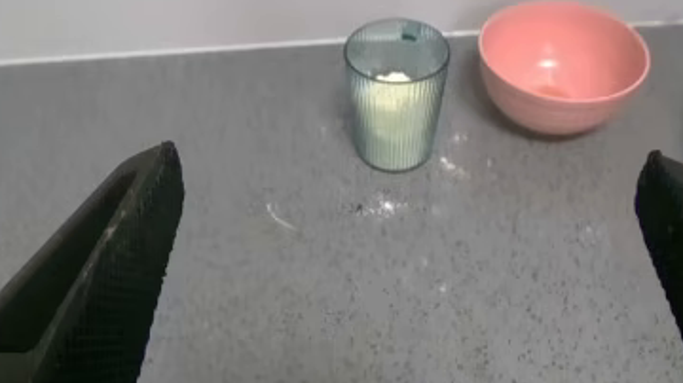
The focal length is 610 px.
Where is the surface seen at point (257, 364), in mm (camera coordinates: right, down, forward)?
(-59, 122, 431)

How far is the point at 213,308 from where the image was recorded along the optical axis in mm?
463

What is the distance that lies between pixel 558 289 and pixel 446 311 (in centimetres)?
8.8

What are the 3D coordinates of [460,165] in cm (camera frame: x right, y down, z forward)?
(10.7, -2.3, 54.7)

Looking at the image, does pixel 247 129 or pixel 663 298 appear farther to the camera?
pixel 247 129

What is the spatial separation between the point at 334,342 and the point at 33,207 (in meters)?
0.30

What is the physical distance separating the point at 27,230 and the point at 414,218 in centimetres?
32.6

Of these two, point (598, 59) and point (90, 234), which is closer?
point (90, 234)

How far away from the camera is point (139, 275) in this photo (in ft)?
0.33

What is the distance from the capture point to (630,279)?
1.511ft

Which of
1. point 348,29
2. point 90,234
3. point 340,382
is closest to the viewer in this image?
point 90,234

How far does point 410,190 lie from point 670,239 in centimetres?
42.4

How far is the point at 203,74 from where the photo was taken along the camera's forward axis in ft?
2.13

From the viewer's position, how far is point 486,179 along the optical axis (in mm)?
535

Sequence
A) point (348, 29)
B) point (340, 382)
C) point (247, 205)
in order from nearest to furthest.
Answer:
point (340, 382) → point (247, 205) → point (348, 29)

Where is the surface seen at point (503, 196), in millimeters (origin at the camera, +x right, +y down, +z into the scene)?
(139, 4, 521)

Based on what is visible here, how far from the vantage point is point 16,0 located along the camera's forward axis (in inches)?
24.93

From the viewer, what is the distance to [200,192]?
0.54 meters

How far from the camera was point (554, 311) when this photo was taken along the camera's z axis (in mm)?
447

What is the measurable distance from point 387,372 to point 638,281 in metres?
0.21

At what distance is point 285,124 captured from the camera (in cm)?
59.2

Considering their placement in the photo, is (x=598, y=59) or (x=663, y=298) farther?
(x=598, y=59)

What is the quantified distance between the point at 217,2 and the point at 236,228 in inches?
10.42
